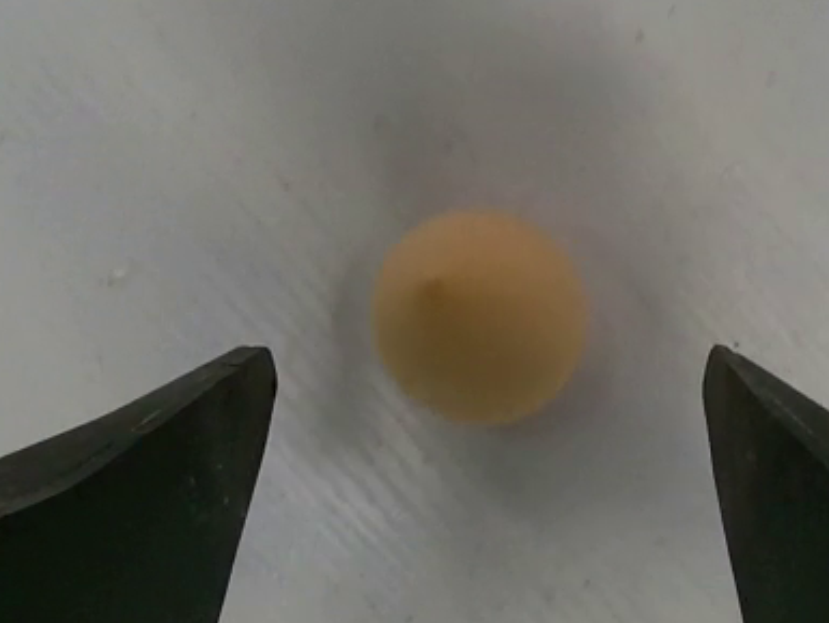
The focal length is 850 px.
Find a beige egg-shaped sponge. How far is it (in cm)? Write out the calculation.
Position in the image: (481, 302)
Edges: (373, 317), (586, 317)
Span in pixels = 586 − 373 = 213 px
Physical span ≈ 4.4 cm
Depth = focal length × physical span / span in pixels = 850 × 4.4 / 213 = 17.6 cm
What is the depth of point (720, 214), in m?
0.174
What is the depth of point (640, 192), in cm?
17.4
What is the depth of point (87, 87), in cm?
17.2
